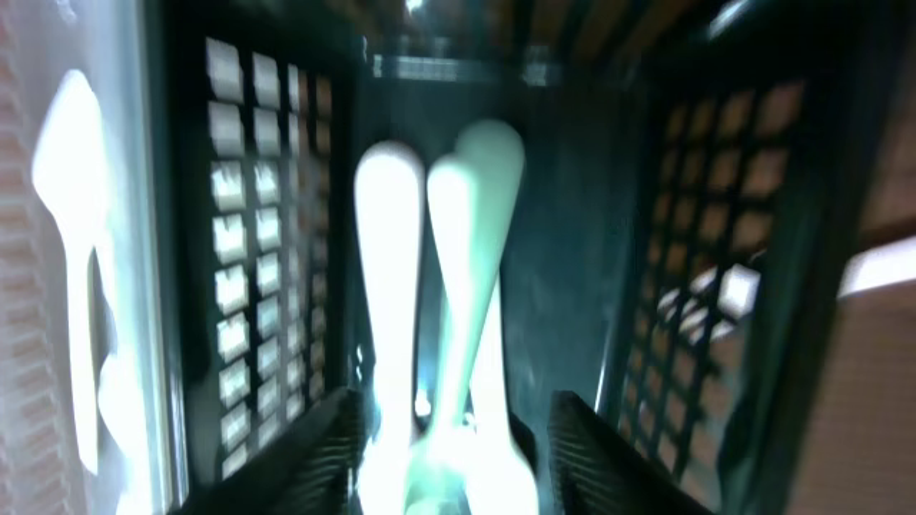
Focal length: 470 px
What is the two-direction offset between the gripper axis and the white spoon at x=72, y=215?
Needs 6.0in to the left and 0.4in up to point at the white spoon at x=72, y=215.
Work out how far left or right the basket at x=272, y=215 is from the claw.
1.9in to the left.
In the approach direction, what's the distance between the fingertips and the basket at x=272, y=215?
1.7in forward.
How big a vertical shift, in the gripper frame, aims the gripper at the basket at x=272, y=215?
Move 1.2in up.
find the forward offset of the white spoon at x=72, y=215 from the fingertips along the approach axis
Approx. 4.0in.
